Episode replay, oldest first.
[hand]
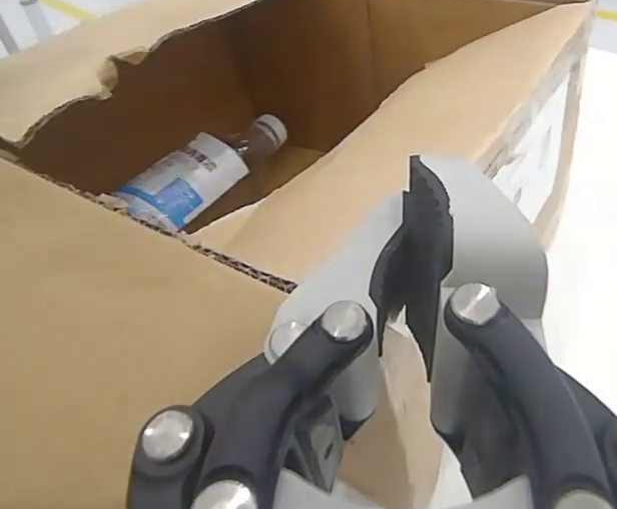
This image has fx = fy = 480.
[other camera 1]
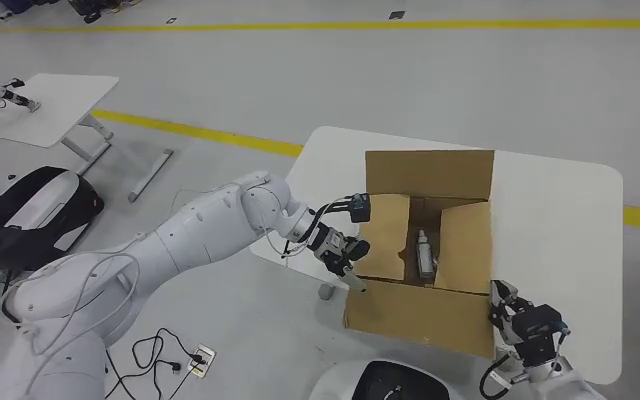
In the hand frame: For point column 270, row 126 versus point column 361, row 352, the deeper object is point column 270, row 126.
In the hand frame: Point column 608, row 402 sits twenty-four centimetres from the camera.
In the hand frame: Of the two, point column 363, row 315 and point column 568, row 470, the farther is point column 363, row 315.
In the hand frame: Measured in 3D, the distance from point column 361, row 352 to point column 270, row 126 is thirty-four centimetres.
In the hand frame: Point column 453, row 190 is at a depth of ten centimetres.
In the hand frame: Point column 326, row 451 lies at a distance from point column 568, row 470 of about four centimetres.
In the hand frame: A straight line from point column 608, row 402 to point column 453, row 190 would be twenty-one centimetres long.
